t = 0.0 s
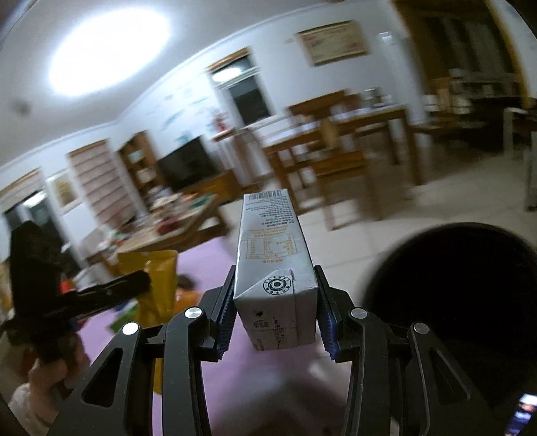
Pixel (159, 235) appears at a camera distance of 1.92 metres.
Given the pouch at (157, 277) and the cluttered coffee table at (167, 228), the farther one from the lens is the cluttered coffee table.
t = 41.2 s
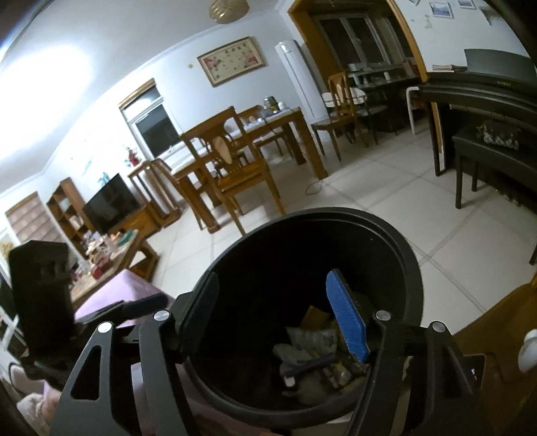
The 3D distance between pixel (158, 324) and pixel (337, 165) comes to 2.41 metres.
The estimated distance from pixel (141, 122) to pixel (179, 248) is 2.55 metres.
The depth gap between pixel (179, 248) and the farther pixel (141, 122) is 0.62 metres.
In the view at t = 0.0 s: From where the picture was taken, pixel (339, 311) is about 0.09 metres away.
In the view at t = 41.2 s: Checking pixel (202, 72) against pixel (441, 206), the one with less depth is pixel (441, 206).
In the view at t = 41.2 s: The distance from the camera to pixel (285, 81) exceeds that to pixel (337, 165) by 0.80 metres.
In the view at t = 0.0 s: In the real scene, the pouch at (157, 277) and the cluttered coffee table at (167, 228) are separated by 1.92 metres, point to point.
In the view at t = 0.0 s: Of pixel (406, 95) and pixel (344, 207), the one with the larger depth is pixel (406, 95).
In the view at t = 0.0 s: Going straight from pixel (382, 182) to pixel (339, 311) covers 2.32 metres.
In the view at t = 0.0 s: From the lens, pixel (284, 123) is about 3.29 metres away.
